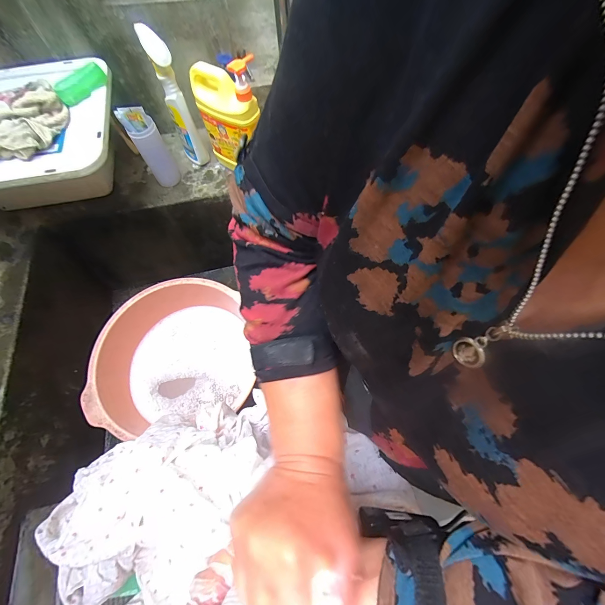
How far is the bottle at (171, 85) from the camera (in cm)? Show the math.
Edges: (144, 23), (203, 166)
Actual size ≈ 35.4 cm
Size in pixels = √((203 − 144)² + (166 − 23)²) = 155 px
Focal length ≈ 290 px
Distance from the camera = focal length × actual size / size in pixels = 290 × 35.4 / 155 = 66.2 cm
